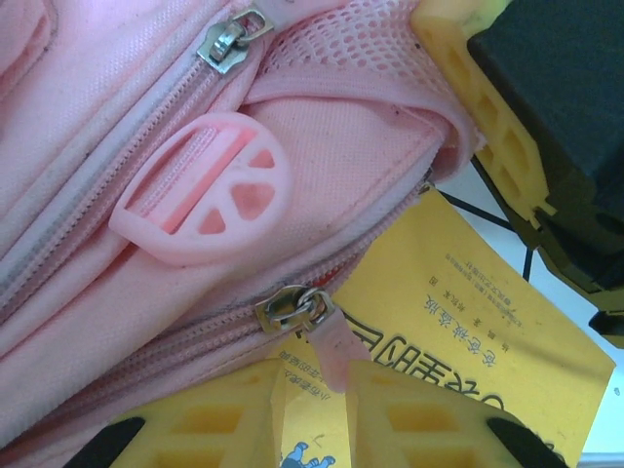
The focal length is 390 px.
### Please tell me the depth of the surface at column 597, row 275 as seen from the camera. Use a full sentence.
The surface at column 597, row 275 lies at roughly 81 millimeters from the camera.

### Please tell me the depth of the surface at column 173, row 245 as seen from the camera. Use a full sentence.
The surface at column 173, row 245 lies at roughly 74 millimeters from the camera.

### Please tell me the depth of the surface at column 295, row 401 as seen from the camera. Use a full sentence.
The surface at column 295, row 401 lies at roughly 130 millimeters from the camera.

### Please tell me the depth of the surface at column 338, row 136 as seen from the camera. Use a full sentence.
The surface at column 338, row 136 lies at roughly 87 millimeters from the camera.

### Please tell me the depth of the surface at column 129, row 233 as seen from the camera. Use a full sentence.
The surface at column 129, row 233 lies at roughly 76 millimeters from the camera.

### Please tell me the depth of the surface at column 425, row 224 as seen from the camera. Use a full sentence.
The surface at column 425, row 224 lies at roughly 157 millimeters from the camera.

